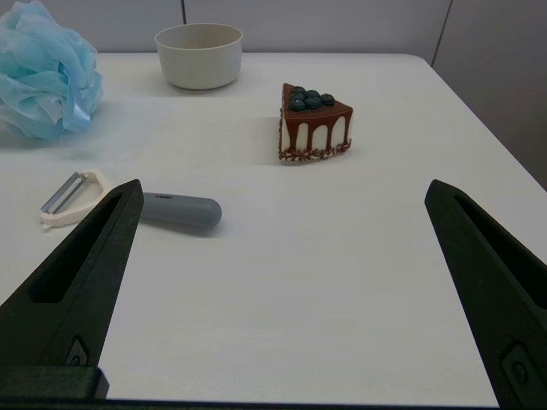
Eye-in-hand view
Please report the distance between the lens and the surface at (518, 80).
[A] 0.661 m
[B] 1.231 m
[A]
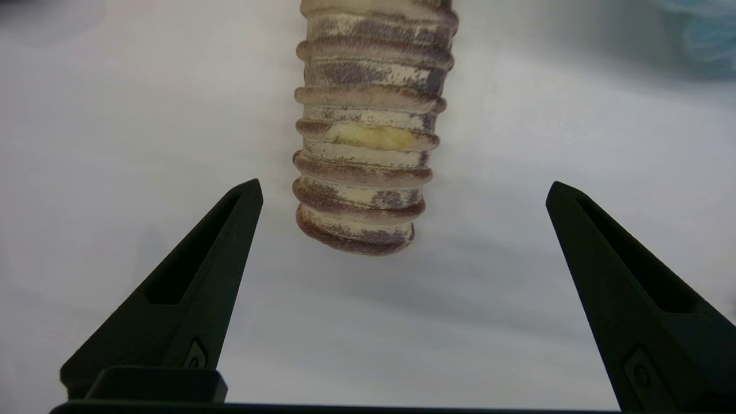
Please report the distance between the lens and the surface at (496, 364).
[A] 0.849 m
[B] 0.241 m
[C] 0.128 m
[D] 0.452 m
[B]
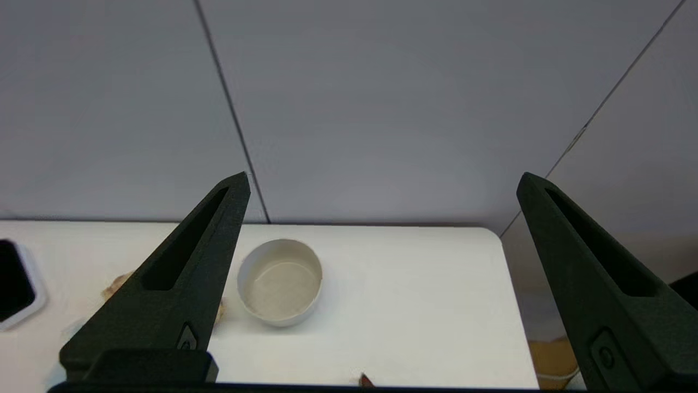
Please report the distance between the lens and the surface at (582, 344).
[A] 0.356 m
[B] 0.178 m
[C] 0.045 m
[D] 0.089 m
[D]
